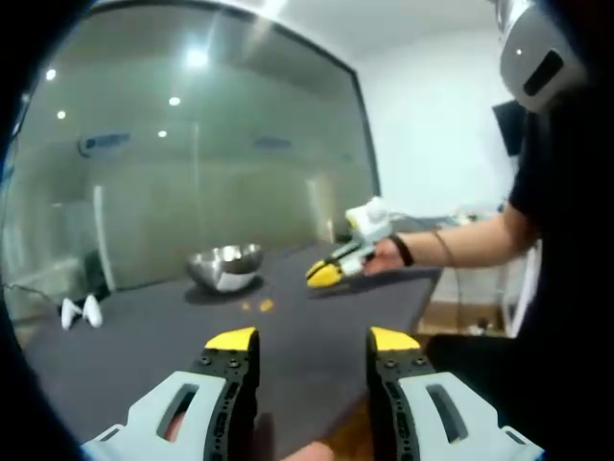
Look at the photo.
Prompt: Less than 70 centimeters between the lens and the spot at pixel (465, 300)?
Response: no

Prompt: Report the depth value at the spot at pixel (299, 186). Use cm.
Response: It's 106.5 centimeters away.

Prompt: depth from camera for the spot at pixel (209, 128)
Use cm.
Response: Estimated at 69.4 centimeters.

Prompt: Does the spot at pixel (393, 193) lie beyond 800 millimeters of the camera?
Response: yes

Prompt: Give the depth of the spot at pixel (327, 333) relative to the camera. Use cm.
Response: I'd estimate 25.0 centimeters.

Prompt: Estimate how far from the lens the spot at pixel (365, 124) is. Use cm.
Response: 155.5 centimeters.

